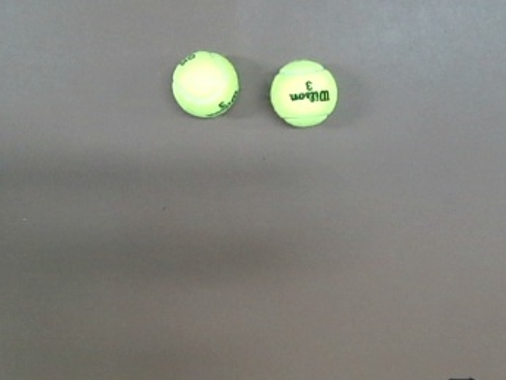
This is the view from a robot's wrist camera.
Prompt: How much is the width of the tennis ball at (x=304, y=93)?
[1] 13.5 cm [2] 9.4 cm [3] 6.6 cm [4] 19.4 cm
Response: [3] 6.6 cm

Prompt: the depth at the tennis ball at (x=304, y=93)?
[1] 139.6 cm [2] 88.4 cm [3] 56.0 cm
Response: [3] 56.0 cm

